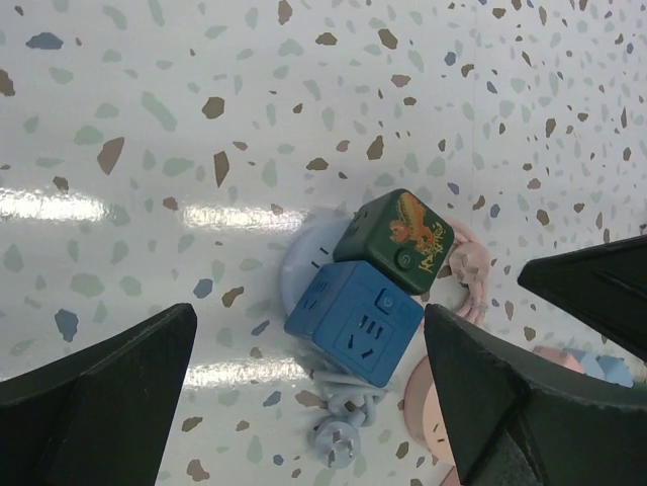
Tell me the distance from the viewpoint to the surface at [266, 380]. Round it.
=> Its depth is about 31 cm.
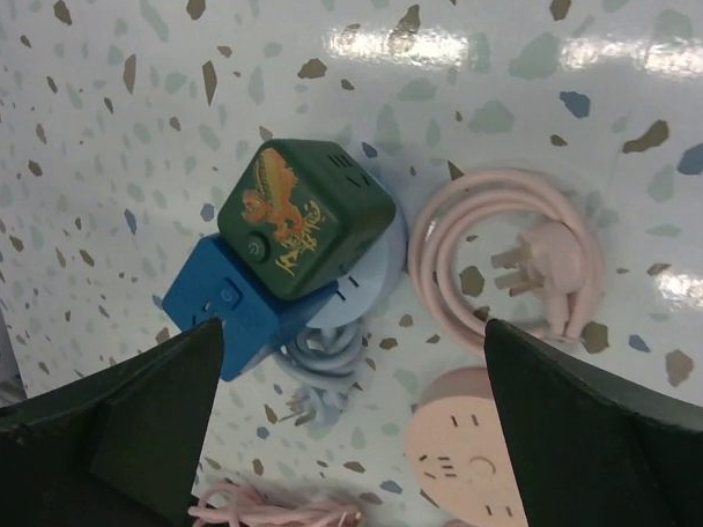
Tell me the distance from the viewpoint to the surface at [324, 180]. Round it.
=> Its depth is about 19 cm.
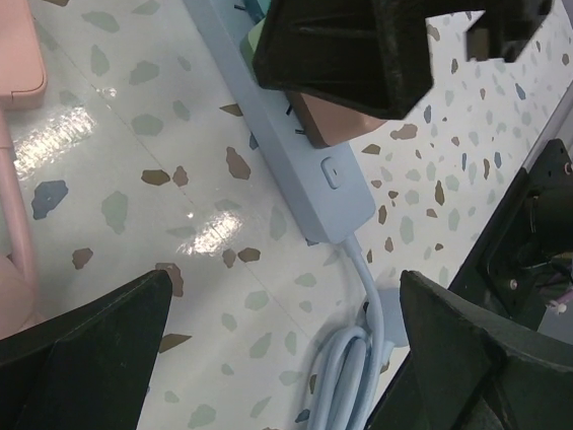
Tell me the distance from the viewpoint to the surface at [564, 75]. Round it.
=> Its depth is about 45 cm.
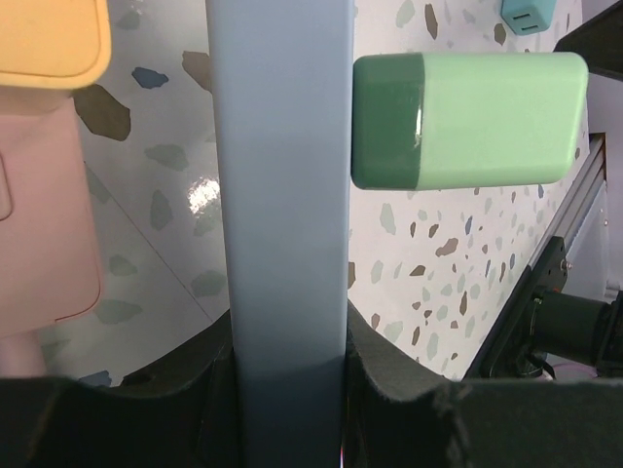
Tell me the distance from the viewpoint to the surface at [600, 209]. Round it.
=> Its depth is about 55 cm.
